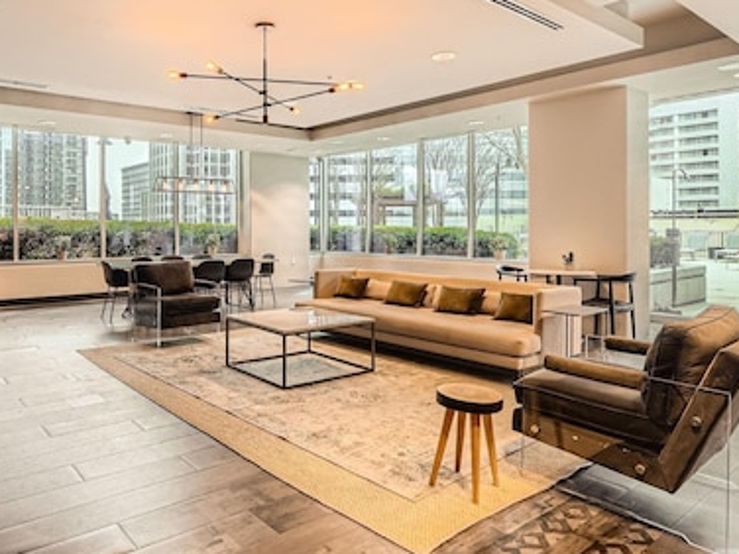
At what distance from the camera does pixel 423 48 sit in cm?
582

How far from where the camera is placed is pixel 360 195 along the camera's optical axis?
1263 cm

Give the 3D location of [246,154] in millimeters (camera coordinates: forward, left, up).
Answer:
(11958, 2687, 2670)

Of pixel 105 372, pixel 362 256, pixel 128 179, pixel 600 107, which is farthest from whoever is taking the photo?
pixel 362 256

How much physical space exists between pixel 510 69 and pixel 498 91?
73 centimetres

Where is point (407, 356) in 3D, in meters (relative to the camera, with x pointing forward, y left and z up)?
(5.81, -0.34, -0.77)

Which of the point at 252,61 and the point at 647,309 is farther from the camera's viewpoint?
the point at 647,309

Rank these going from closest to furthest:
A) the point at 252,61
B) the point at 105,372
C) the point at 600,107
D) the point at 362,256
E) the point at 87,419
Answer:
1. the point at 87,419
2. the point at 105,372
3. the point at 252,61
4. the point at 600,107
5. the point at 362,256

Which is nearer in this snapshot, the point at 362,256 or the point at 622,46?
the point at 622,46

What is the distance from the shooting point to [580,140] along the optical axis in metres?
7.36

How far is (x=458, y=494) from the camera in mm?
2952

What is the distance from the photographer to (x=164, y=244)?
10995 mm

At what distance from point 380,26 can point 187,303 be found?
3676 millimetres

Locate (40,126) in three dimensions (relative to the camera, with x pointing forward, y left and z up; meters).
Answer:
(8.54, 5.38, 2.46)

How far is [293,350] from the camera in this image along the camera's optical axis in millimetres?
6001

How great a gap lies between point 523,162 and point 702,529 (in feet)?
25.7

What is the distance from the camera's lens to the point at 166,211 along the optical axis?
10975 mm

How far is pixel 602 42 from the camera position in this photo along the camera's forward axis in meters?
5.89

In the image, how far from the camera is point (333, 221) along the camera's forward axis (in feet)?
43.5

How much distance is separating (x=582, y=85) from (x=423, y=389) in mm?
4301

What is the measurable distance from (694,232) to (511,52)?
387cm

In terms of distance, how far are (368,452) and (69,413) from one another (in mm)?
2145

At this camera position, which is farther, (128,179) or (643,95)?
(128,179)
